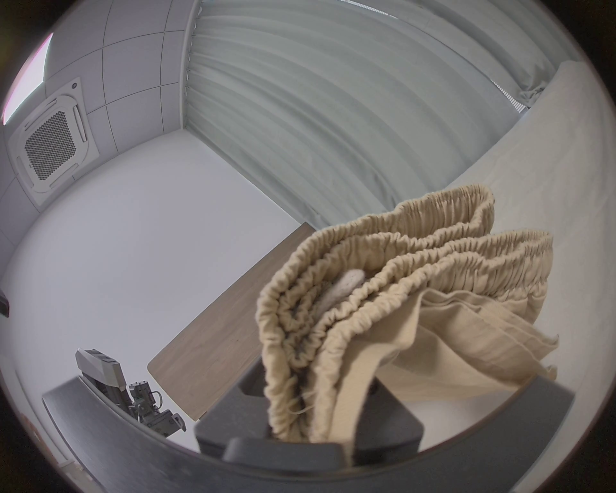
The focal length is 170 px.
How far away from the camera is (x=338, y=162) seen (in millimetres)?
945

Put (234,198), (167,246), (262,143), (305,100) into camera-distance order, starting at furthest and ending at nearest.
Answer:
1. (234,198)
2. (262,143)
3. (167,246)
4. (305,100)

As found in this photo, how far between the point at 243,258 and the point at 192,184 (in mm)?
846

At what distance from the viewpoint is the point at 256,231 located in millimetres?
1249

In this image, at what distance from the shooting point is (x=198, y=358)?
0.68 meters

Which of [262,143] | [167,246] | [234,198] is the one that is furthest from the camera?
[234,198]

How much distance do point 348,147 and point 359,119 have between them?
0.589 feet

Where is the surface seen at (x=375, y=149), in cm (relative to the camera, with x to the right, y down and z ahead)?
(37.4, -53.0, 78.9)

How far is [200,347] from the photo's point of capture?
28.01 inches

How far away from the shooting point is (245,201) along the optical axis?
1.34 meters

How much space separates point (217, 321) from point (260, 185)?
3.735 feet

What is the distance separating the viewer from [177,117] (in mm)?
1358

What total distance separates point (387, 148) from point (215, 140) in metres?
1.60

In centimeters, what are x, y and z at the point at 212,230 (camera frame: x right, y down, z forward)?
(-69.1, -12.0, 111.1)

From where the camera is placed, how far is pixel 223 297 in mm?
900

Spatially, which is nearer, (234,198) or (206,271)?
(206,271)

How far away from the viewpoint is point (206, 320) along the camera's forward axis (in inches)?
31.48

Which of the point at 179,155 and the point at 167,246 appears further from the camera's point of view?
the point at 179,155

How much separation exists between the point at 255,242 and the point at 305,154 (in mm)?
721

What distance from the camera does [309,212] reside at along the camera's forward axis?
134.8cm

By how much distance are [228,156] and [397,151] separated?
1476 millimetres

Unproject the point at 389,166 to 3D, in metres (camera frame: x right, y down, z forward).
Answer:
(0.454, -0.445, 0.803)

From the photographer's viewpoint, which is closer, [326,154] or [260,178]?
[326,154]
